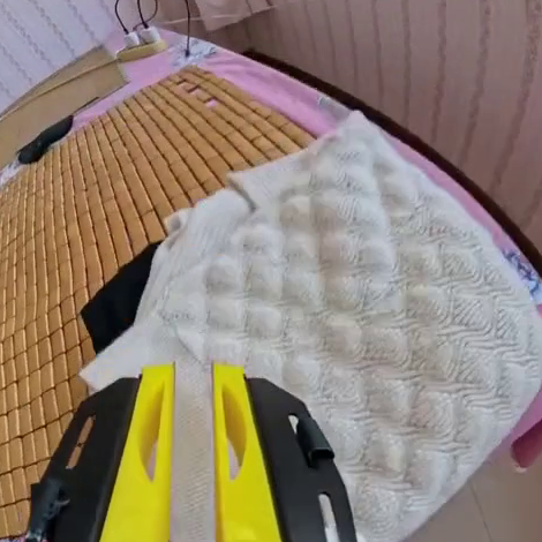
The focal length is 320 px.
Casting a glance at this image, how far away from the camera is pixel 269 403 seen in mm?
92

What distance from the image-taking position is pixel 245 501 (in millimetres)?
58

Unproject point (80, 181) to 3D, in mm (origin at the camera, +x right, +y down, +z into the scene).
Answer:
(-321, -177, 509)

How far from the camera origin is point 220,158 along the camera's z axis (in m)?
0.439

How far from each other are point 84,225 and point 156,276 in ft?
0.840

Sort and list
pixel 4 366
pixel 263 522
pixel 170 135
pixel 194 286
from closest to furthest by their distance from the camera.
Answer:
pixel 263 522, pixel 194 286, pixel 4 366, pixel 170 135

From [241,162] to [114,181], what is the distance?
0.208 m

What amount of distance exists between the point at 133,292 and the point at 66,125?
718 millimetres

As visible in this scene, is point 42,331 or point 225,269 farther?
point 42,331

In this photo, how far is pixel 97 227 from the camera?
41.4 cm

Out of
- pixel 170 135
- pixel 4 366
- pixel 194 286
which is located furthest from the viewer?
pixel 170 135

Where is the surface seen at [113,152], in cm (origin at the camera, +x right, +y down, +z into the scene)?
(-26.6, -22.8, 53.5)

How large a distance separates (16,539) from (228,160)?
530mm

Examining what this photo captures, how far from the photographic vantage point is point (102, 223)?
1.370ft

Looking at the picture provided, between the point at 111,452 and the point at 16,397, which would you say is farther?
the point at 16,397

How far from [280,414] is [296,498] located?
2.8 centimetres

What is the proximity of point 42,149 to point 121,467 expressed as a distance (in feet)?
2.895

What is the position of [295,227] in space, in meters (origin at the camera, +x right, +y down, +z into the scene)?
(0.020, -0.035, 0.268)

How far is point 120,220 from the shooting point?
1.342 feet

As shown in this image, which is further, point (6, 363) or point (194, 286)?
point (6, 363)

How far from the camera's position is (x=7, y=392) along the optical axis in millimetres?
287

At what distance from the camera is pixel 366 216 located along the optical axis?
0.255 m

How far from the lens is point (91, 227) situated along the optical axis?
16.47 inches
